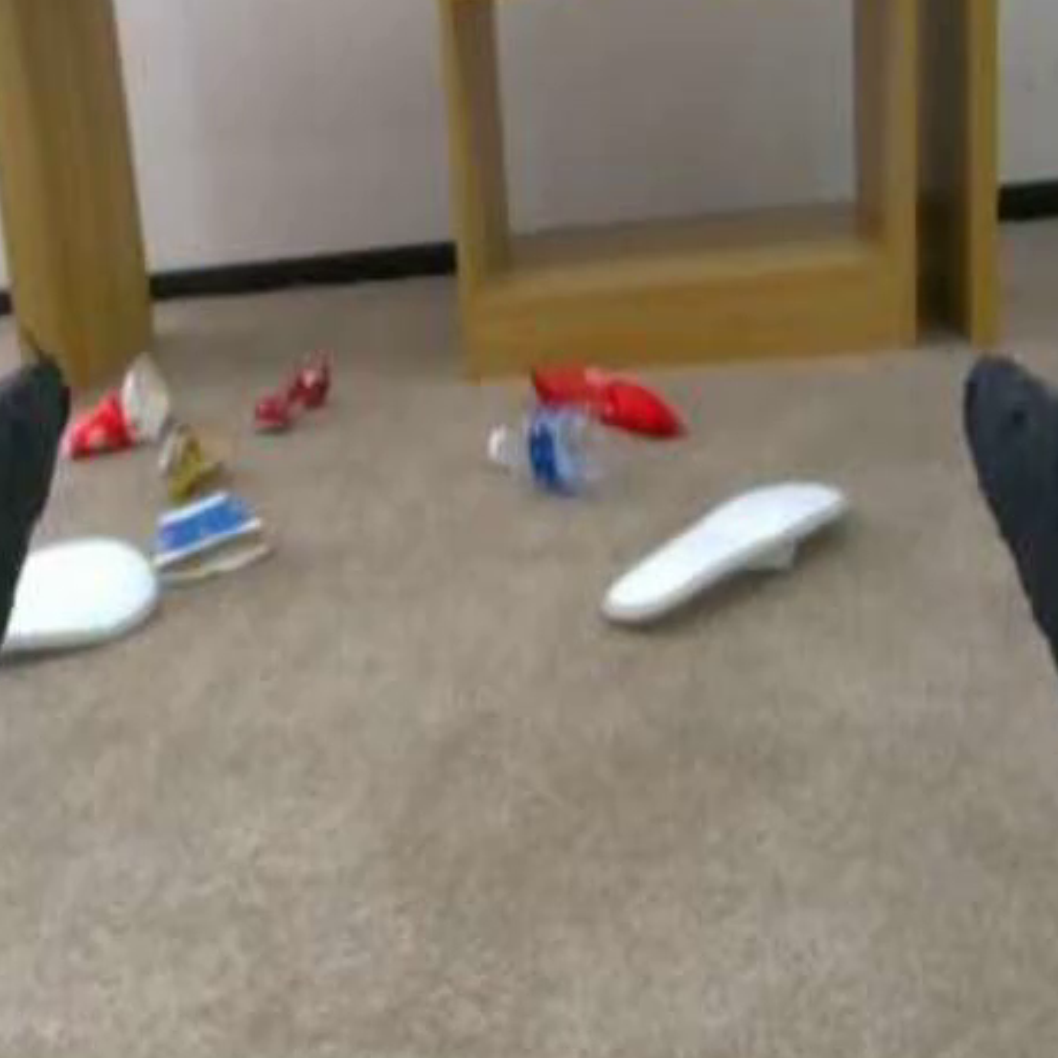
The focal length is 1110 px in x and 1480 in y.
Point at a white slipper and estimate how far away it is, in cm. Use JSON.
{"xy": [750, 534], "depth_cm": 90.1}
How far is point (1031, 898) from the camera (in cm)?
58.1
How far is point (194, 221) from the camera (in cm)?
221.7
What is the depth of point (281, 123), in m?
2.14
